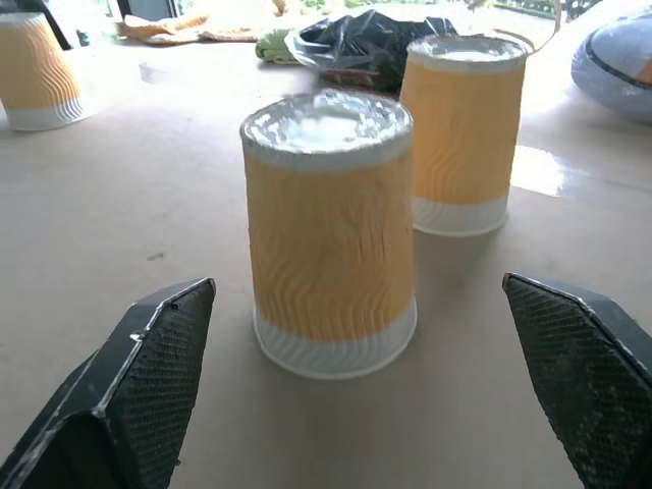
<question>Check whether the spot at pixel (x=447, y=152) lies at a greater depth than the spot at pixel (x=256, y=446).
[1] Yes
[2] No</question>
<answer>[1]</answer>
<question>How far is the spot at pixel (x=475, y=142) from where the picture was taken?
[1] 12.2 cm
[2] 19.4 cm</question>
<answer>[2]</answer>
<question>What distance separates the spot at pixel (x=428, y=97) from the camera?
[1] 18.9 cm
[2] 36.1 cm</question>
<answer>[1]</answer>
